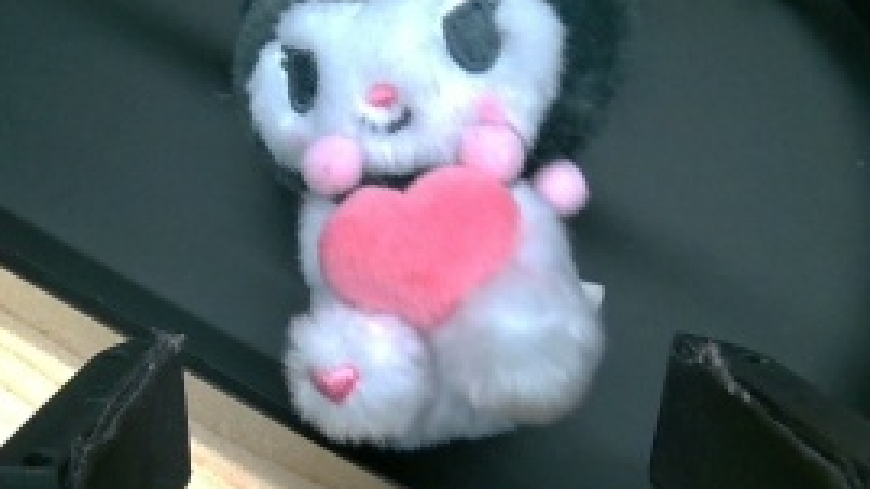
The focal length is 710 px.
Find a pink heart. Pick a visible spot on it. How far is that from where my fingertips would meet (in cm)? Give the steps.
Where the fingertips would meet: at (419, 393), depth ≈ 11.2 cm
Pink heart: at (418, 241), depth ≈ 11.0 cm
Ahead = object depth − fingertip depth = 11.0 − 11.2 = -0.2 cm
Right of the fingertips ≈ 0.0 cm
Down from the fingertips ≈ -2.4 cm
Distance = √(ahead² + right² + down²) = √((-0.2)² + 0.0² + (-2.4)²) = 2.4 cm
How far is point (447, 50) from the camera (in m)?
0.116
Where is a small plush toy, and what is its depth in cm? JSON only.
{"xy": [428, 69], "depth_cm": 11.6}
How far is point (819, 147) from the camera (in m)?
0.158
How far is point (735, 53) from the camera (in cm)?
16.2
